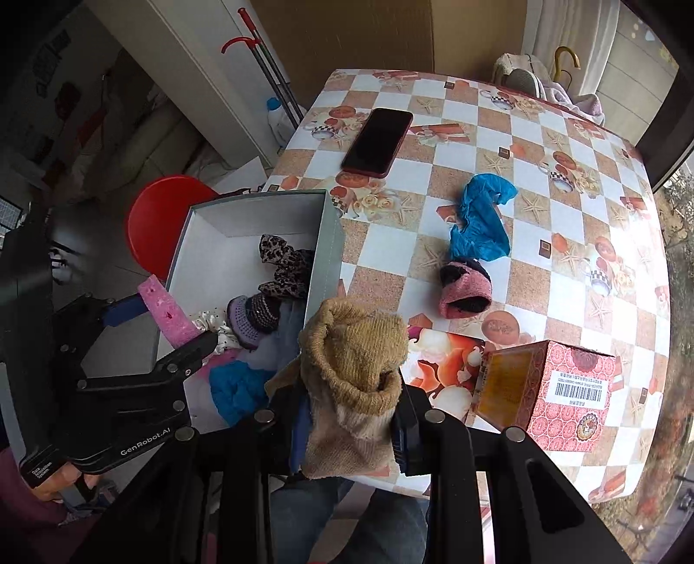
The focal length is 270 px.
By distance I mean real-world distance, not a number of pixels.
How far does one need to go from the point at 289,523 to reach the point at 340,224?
0.456 m

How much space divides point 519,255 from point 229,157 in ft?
4.372

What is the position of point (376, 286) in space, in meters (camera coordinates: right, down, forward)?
(0.033, -0.012, 0.335)

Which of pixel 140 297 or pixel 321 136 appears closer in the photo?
pixel 140 297

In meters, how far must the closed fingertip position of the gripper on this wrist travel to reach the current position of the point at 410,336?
0.133

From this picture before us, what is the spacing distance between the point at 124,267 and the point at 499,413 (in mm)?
1965

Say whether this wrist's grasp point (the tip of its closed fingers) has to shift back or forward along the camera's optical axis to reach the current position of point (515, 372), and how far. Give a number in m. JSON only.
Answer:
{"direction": "forward", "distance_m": 0.059}

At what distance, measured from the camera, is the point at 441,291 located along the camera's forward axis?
31.7cm

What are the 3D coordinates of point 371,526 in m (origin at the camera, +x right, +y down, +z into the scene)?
(0.035, 0.368, 0.311)

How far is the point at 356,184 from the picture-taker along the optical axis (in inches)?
14.93

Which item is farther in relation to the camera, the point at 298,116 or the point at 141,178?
the point at 141,178

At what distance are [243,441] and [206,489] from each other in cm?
2.1

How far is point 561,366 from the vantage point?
0.451ft

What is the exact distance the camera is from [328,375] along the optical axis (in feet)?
0.283

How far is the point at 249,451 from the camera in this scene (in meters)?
0.061

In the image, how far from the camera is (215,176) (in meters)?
1.246

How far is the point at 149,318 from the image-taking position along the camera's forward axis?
1137 mm

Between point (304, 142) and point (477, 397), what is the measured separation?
1.555 ft

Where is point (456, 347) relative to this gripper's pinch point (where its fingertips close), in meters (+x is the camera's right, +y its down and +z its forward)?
(0.100, 0.012, 0.108)

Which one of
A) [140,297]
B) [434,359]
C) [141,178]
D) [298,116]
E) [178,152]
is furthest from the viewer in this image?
[178,152]

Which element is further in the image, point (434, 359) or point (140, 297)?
point (434, 359)

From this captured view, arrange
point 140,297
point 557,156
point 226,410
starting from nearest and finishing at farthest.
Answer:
point 140,297 → point 226,410 → point 557,156

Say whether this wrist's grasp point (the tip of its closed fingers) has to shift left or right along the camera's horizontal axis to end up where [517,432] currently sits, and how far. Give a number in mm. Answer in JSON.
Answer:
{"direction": "right", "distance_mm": 52}

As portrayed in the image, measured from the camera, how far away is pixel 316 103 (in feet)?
1.468

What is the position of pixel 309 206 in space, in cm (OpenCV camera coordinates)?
(-4.7, -10.6, 30.0)

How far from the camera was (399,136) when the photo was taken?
377mm

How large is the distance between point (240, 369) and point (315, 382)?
253mm
